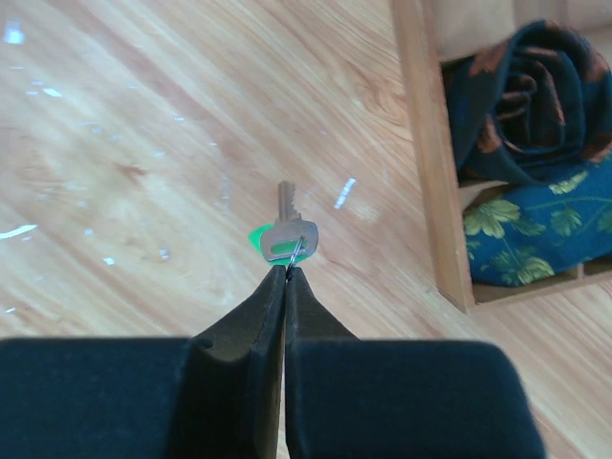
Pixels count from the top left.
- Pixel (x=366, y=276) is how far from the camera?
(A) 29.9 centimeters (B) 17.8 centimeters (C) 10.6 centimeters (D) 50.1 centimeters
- (A)
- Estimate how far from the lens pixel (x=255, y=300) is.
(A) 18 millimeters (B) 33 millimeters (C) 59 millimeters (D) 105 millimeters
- (D)
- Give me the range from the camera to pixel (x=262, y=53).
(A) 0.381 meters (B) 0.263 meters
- (B)
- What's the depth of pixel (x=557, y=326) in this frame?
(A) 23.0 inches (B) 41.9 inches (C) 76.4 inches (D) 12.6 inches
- (D)
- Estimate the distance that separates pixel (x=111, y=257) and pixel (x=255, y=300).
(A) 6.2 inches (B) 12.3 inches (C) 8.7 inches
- (C)
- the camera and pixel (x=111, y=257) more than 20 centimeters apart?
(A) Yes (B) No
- (A)
